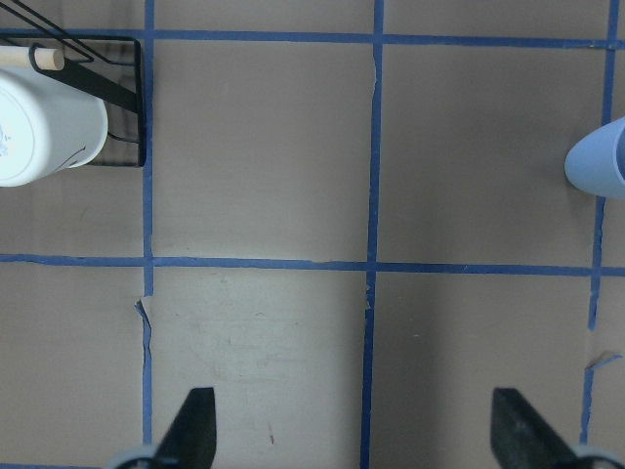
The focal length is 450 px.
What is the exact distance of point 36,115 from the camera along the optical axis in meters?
0.321

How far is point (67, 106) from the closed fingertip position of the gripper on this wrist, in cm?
32.0

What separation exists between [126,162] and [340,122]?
0.229 m

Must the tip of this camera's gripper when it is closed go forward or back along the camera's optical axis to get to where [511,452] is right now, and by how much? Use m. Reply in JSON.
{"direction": "back", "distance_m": 0.030}

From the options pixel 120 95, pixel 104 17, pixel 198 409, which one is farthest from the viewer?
pixel 104 17

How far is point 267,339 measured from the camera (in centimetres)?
49.3

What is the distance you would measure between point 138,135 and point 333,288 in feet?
0.852

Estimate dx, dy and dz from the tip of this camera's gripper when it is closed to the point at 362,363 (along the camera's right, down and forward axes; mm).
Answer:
(39, 82, 334)

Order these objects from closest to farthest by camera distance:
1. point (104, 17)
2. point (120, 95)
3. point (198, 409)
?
point (198, 409) < point (120, 95) < point (104, 17)

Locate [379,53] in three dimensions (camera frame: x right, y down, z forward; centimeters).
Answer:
(6.7, -19.2, 47.4)

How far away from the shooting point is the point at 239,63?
475 mm

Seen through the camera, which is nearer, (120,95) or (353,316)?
(120,95)

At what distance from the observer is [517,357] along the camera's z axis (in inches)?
19.37

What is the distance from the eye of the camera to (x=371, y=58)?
474 mm

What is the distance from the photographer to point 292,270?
48.8cm

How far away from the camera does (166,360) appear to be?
49.5 centimetres

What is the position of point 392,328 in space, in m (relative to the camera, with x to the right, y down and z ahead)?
(0.083, 0.100, 0.491)

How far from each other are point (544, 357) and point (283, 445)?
0.987ft

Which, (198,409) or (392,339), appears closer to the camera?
(198,409)

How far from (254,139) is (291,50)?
0.329 feet

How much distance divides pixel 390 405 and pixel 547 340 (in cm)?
18.5

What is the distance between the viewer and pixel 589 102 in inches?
18.71

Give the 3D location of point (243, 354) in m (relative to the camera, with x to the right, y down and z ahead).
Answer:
(-0.078, 0.128, 0.494)

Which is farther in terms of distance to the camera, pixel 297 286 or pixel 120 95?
pixel 297 286

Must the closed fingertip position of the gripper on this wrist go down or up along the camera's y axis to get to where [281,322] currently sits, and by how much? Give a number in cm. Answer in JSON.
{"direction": "down", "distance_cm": 3.6}

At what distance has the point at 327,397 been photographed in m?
0.496

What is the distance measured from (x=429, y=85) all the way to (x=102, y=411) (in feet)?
1.642
